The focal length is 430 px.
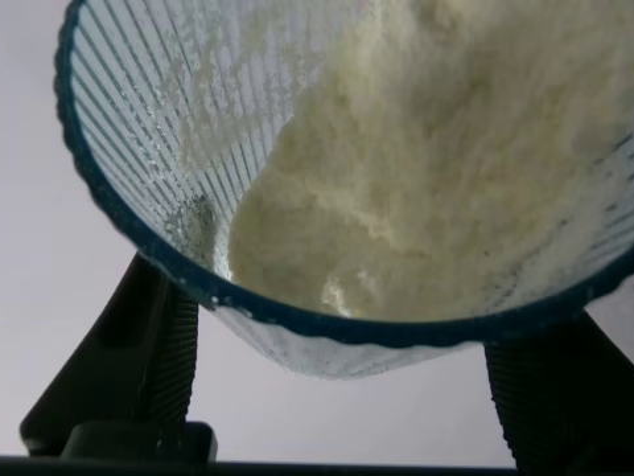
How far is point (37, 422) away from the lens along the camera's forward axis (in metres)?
0.07

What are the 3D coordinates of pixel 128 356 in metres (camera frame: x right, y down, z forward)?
(-0.035, 0.022, 0.078)

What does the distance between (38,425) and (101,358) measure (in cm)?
1.4

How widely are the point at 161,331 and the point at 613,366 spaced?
86 mm

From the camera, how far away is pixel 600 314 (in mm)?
448

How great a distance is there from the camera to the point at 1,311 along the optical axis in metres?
0.40

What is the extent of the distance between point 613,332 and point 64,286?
548 millimetres

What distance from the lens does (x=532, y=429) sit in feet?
0.29

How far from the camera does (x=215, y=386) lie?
1.414ft

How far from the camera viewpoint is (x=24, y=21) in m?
0.31

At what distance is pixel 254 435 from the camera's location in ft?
1.50

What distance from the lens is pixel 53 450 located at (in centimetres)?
6.6

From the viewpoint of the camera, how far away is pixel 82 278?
1.296 feet

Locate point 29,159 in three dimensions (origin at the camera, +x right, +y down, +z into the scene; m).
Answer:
(-0.246, -0.067, 0.350)

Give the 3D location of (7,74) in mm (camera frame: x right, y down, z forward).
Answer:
(-246, -129, 323)
